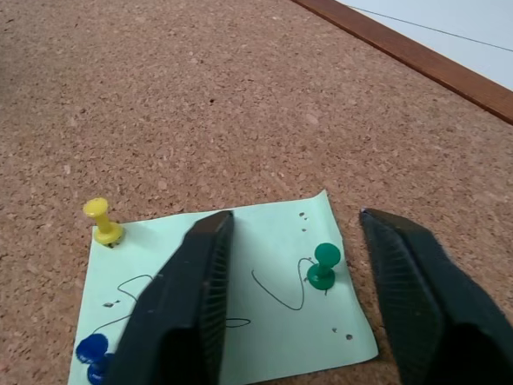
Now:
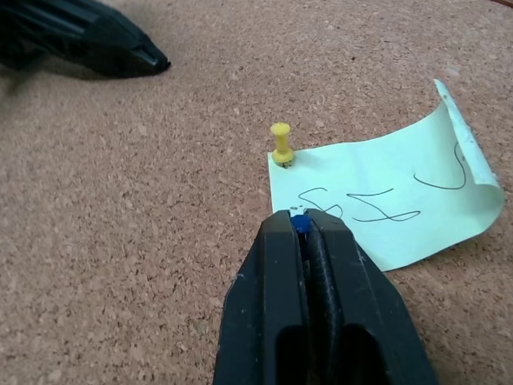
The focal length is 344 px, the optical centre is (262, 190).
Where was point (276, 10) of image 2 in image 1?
[137, 37]
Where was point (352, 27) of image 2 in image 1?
[217, 61]
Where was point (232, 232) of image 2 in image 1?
[30, 346]
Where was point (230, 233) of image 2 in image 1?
[28, 347]
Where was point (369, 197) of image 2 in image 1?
hidden
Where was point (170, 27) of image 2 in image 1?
[6, 51]
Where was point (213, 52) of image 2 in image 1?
[53, 88]
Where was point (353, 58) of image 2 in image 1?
[212, 100]
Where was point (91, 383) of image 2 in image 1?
out of view
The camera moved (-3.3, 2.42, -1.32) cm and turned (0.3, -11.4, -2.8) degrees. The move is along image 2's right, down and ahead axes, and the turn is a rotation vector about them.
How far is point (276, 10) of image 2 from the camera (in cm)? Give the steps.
In image 1: (137, 37)
Lens distortion: small
Corrected for the turn = (137, 37) rotated by (-0.3, 11.4, 2.8) degrees = (217, 42)
Parallax in x = 217 - 276 = -59 px
Pixels from centre = 217 - 262 = -45 px
Depth = (focal length * move right - pixels from centre * move ahead) / parallax = (344 * (-3.3) - (-45) * (-1.32)) / (-59) = (-1135.2 - 59.4) / (-59) = -1194.6 / (-59) = 20.2 cm
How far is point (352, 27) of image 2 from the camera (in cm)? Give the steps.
In image 1: (217, 61)
Lens distortion: small
Corrected for the turn = (217, 61) rotated by (-0.3, 11.4, 2.8) degrees = (292, 63)
Parallax in x = 292 - 352 = -60 px
Pixels from centre = 292 - 262 = 30 px
Depth = (focal length * move right - pixels from centre * move ahead) / parallax = (344 * (-3.3) - 30 * (-1.32)) / (-60) = (-1135.2 - (-39.6)) / (-60) = -1095.6 / (-60) = 18.3 cm
